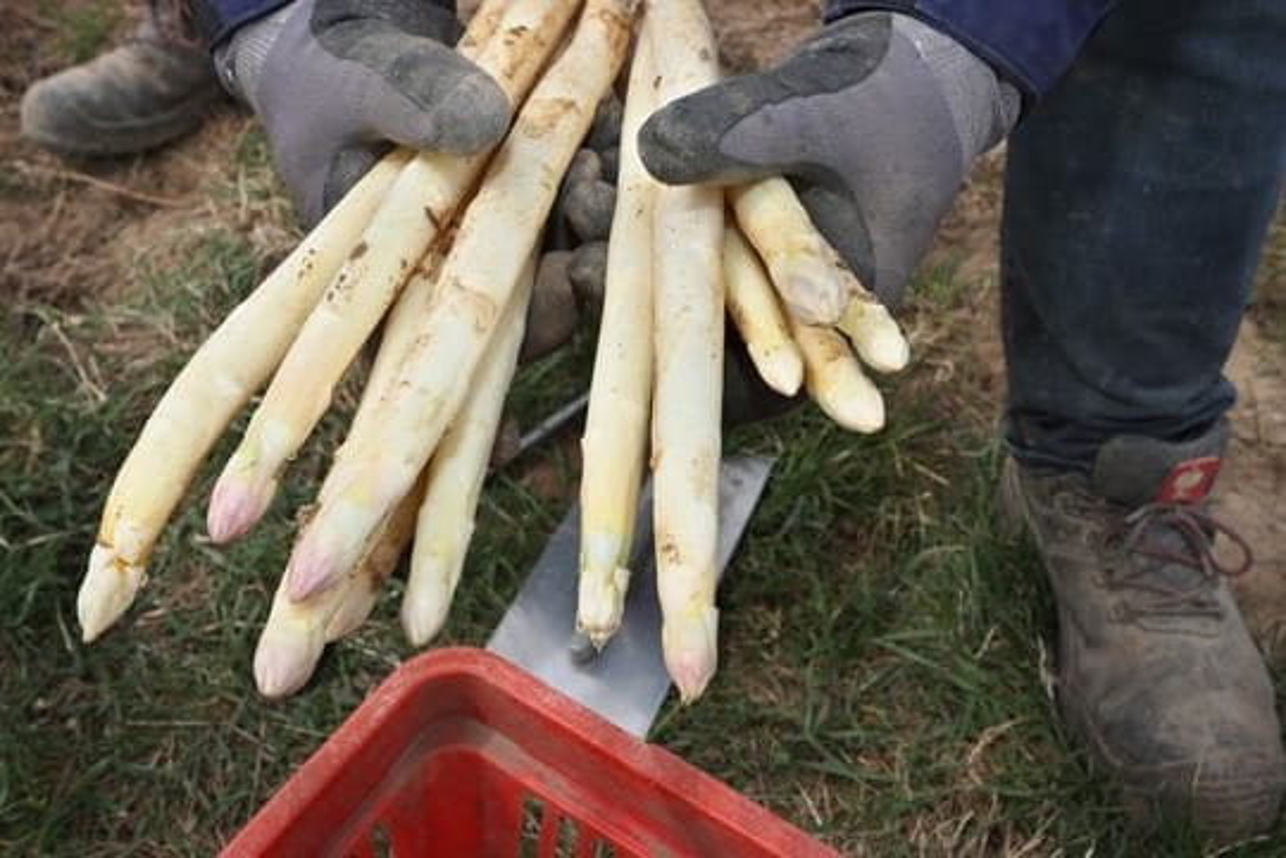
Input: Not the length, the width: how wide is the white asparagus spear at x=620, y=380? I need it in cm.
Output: ~1.9 cm
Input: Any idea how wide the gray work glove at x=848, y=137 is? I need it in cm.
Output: ~10.4 cm
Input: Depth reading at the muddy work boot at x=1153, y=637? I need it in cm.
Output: ~105.1 cm
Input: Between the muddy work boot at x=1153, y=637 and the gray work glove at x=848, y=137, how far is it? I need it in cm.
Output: ~37.5 cm
